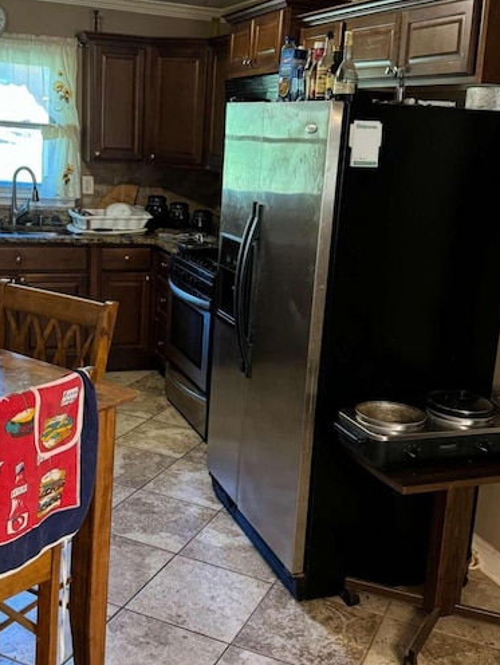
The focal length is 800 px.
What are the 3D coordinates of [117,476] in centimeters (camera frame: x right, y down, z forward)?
(-63, 68, 379)

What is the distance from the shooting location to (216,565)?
3.09 m

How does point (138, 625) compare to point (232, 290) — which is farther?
point (232, 290)

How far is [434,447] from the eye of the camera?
2.52 meters

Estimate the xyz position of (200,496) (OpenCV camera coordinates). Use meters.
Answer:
(-0.23, 0.74, 3.65)

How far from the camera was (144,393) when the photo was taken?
4.98 metres

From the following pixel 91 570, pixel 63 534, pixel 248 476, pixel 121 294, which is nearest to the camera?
pixel 63 534

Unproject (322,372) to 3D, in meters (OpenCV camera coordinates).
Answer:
(0.25, 0.13, 2.76)

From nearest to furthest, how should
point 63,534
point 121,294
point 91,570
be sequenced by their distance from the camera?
point 63,534 → point 91,570 → point 121,294

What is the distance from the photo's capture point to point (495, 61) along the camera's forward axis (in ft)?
8.82

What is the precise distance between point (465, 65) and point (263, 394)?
4.53ft

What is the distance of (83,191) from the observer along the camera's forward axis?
5554 mm

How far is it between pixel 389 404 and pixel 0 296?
51.8 inches

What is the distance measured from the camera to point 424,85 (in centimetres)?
300

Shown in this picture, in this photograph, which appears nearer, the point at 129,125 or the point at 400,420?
the point at 400,420

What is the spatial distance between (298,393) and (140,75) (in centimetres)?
320

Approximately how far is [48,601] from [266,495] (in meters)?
1.44

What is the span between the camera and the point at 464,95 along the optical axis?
3151 millimetres

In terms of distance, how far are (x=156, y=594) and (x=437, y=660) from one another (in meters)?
0.96

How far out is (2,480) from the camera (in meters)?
1.45

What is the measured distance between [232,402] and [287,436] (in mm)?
531

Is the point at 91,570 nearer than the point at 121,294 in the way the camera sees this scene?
Yes

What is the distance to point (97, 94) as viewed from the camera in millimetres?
5210
